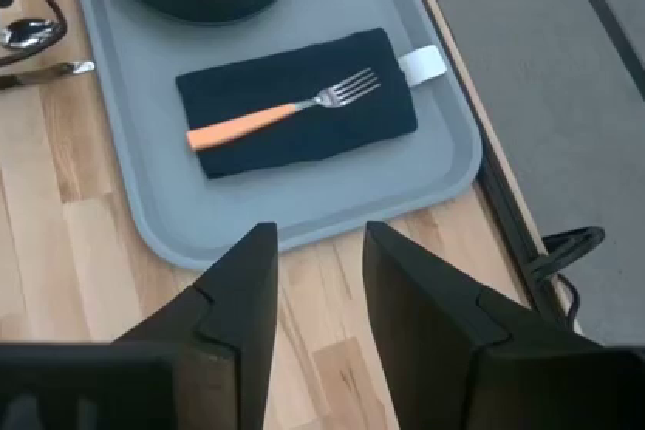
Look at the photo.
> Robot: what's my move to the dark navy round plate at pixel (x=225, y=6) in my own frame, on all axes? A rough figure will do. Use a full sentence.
To land the fingertips on the dark navy round plate at pixel (x=225, y=6), translate the gripper 56 millimetres to the left, 17 millimetres up and 418 millimetres forward.
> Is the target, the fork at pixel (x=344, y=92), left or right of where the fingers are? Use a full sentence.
The fork at pixel (x=344, y=92) is positioned to the gripper's right.
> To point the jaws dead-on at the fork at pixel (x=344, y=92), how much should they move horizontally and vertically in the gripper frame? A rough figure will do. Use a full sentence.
In the gripper frame, pointing the fingers straight at the fork at pixel (x=344, y=92) calls for a shift of 64 millimetres to the right and 68 millimetres down.
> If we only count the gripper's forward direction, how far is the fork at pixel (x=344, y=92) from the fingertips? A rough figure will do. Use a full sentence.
The forward offset of the fork at pixel (x=344, y=92) from the gripper's fingertips along the approach axis is 414 millimetres.
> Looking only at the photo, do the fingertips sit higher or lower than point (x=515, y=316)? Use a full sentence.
The fingertips are higher in the photo.
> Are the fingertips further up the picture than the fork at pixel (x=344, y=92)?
No.
